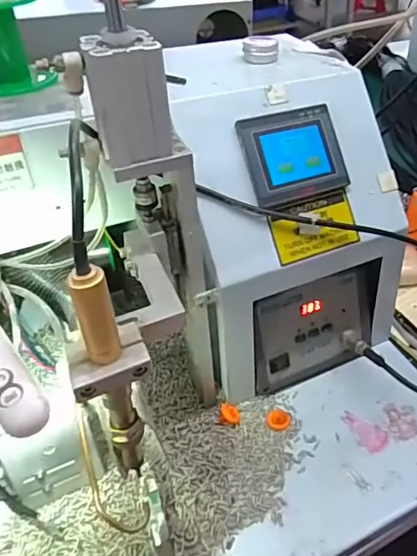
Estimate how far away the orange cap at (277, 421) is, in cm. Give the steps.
Edges: (266, 419), (292, 419)
Actual span ≈ 2.4 cm
Apparent span = 292 - 266 = 26 px
Focal length ≈ 510 px
Depth = focal length * actual span / apparent span = 510 * 2.4 / 26 = 47.1 cm
